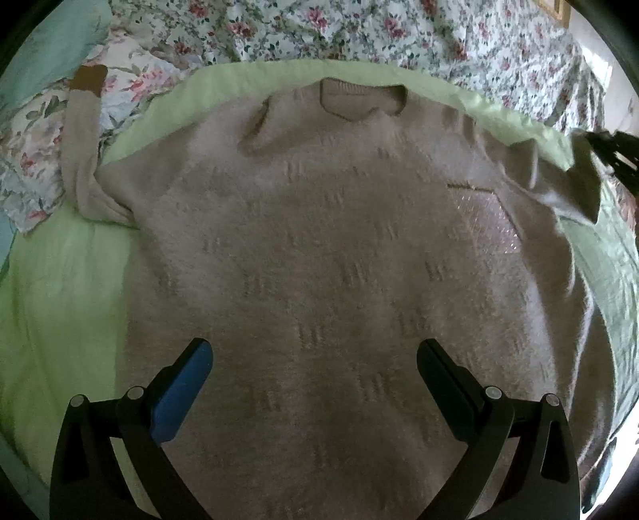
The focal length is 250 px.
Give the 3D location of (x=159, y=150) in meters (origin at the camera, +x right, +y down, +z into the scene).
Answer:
(-0.183, -0.138, 0.223)

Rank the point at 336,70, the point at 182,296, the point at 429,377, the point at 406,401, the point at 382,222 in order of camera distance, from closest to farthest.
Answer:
the point at 429,377 < the point at 406,401 < the point at 182,296 < the point at 382,222 < the point at 336,70

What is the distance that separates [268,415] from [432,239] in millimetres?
177

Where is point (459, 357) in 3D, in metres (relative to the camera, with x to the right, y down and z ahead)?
(0.097, 0.061, 0.137)

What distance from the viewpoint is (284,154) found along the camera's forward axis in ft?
0.706

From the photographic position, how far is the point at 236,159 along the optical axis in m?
0.214

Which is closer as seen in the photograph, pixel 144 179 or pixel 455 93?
pixel 144 179

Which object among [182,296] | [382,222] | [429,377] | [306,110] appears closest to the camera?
[429,377]

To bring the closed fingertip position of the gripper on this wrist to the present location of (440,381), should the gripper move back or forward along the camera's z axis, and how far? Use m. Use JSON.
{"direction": "back", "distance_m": 0.053}

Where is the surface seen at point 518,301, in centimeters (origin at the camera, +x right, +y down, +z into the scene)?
(18.1, 3.1, 16.2)

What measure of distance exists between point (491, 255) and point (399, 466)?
189 millimetres

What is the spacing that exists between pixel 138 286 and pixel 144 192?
0.099 m

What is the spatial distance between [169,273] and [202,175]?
97mm

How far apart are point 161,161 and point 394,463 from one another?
324mm

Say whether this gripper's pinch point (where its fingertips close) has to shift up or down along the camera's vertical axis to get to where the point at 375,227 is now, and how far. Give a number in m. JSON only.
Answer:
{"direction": "up", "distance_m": 0.066}

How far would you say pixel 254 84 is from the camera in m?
0.302

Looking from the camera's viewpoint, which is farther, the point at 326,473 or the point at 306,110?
the point at 306,110

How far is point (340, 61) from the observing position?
347mm

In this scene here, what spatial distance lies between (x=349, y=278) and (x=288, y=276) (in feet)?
0.133

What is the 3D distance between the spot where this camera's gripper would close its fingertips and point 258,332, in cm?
3.7

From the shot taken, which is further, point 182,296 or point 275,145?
point 275,145

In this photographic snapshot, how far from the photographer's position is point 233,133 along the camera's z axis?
23.2 centimetres

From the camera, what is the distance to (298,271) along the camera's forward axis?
166mm

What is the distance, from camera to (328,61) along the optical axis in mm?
346

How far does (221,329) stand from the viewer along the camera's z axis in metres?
0.142

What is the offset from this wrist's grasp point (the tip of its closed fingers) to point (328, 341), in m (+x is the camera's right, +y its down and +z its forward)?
(0.008, 0.010, 0.013)

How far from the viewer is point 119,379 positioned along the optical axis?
120mm
